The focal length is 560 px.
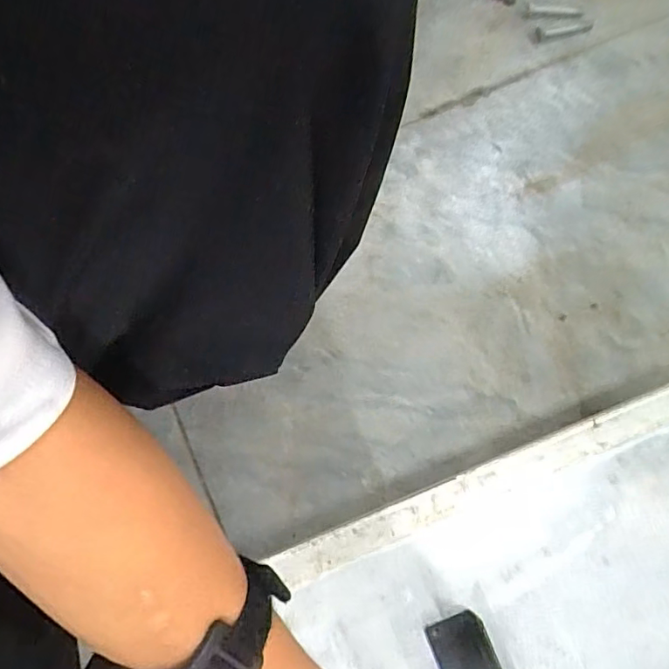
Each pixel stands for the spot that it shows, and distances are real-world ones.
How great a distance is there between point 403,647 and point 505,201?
0.408 m

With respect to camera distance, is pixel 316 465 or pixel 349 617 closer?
pixel 349 617

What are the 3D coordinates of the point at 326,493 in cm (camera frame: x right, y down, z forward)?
(-0.7, 14.0, 49.2)

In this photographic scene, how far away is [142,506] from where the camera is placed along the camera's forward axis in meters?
0.198

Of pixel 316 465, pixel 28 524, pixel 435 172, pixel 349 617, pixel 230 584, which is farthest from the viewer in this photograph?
pixel 435 172

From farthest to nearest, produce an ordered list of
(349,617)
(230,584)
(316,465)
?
(316,465), (349,617), (230,584)

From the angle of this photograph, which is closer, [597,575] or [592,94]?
[597,575]

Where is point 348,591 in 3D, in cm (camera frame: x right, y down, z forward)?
(1.2, 20.8, 45.2)

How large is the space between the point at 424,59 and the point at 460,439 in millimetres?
366

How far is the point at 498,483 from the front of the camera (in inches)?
18.27

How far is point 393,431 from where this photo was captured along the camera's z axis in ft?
1.637

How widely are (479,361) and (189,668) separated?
0.365 m

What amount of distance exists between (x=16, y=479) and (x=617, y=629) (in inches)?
18.43

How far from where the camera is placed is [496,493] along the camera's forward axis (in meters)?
0.463

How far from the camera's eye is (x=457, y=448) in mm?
496

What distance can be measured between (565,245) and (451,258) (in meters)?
0.111

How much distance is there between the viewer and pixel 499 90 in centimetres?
55.9

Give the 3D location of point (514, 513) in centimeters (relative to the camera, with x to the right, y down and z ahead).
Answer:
(15.0, 14.8, 46.3)

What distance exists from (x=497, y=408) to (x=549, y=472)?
6.9cm

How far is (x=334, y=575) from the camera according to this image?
0.453m

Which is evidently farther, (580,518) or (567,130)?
(567,130)

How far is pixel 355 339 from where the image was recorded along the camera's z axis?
50.6 centimetres

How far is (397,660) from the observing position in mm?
444
